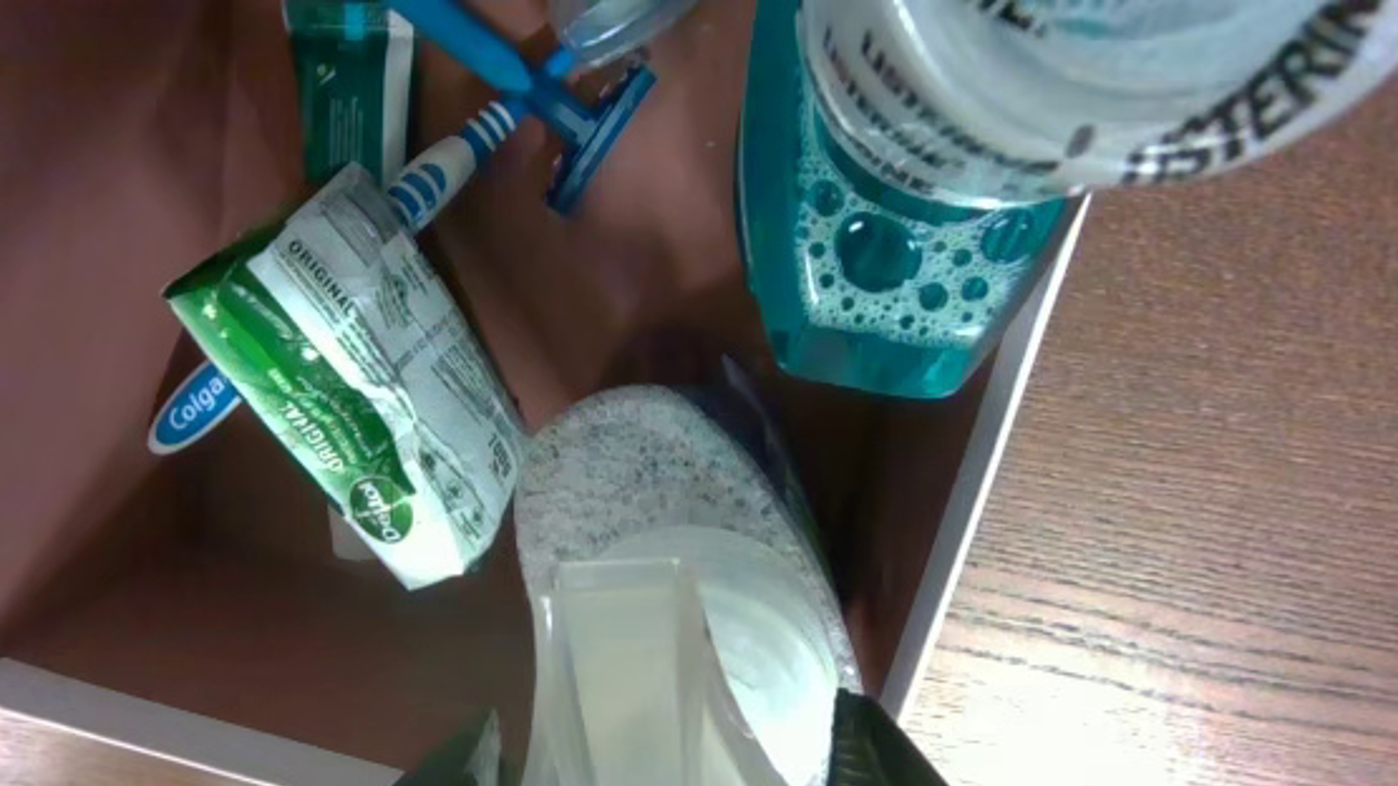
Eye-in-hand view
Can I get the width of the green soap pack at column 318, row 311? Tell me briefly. In reality, the green soap pack at column 318, row 311 is 2.0 in wide.
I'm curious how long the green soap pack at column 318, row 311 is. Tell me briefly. Taking its longest dimension, the green soap pack at column 318, row 311 measures about 3.3 in.
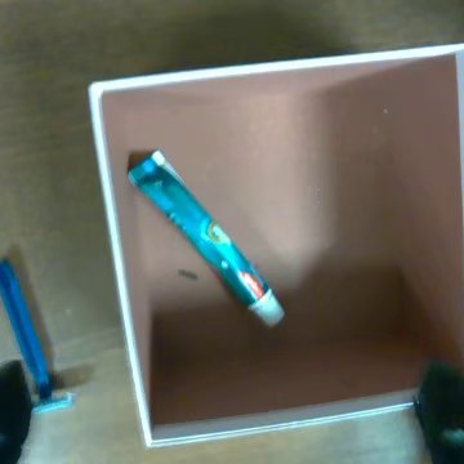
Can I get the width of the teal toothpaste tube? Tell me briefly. In reality, the teal toothpaste tube is 0.9 in wide.
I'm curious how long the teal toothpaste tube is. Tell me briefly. Taking its longest dimension, the teal toothpaste tube measures about 5.8 in.
